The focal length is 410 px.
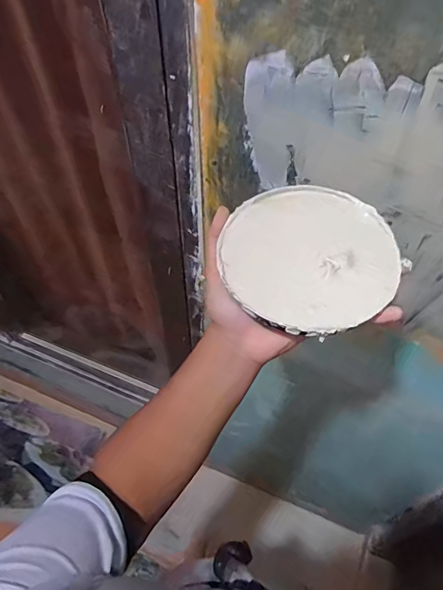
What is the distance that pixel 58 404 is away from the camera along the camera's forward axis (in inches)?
67.75

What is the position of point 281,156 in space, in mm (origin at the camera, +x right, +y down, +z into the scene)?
(70, -160, 467)

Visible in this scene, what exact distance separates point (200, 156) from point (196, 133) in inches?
1.24

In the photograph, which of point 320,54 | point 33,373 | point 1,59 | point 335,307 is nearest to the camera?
point 335,307

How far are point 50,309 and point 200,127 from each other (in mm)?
1458

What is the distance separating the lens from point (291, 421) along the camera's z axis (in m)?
0.930

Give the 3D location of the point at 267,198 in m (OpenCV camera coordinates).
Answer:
(0.043, -0.090, 0.378)

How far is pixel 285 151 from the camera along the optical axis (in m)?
0.463

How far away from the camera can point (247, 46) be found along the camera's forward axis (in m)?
0.395

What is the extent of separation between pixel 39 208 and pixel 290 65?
1214mm

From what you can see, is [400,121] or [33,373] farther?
[33,373]

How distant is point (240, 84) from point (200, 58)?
50 mm

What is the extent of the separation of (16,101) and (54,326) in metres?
1.017

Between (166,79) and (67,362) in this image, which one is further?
(67,362)

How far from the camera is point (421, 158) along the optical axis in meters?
0.407

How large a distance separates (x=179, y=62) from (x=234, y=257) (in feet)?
0.803

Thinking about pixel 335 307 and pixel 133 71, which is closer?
pixel 335 307

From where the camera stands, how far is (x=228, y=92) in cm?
43.9

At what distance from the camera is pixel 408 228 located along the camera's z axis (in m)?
0.472

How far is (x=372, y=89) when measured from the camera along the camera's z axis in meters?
0.381

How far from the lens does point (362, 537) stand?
1259mm

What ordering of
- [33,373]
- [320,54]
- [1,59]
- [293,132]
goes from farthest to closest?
[33,373]
[1,59]
[293,132]
[320,54]

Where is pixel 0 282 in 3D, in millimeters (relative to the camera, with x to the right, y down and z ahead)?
(-849, -47, 1561)
